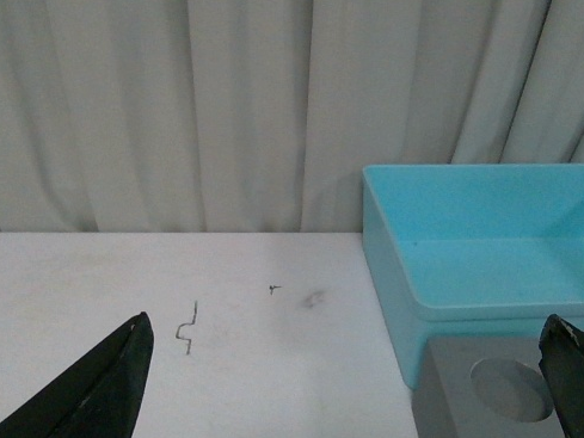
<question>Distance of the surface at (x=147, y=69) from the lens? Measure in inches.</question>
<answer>18.6 inches.</answer>
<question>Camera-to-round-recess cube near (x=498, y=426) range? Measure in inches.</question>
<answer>11.0 inches.</answer>
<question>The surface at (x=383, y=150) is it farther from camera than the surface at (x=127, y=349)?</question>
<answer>Yep.</answer>
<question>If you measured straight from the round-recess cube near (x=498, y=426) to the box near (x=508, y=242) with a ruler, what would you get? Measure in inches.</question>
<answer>13.7 inches.</answer>
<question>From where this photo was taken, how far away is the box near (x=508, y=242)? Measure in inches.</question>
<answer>22.9 inches.</answer>
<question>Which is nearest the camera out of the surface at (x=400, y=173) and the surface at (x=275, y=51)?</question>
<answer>The surface at (x=275, y=51).</answer>
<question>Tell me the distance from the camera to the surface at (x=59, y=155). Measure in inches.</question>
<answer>21.1 inches.</answer>
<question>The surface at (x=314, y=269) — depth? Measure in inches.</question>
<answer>21.2 inches.</answer>
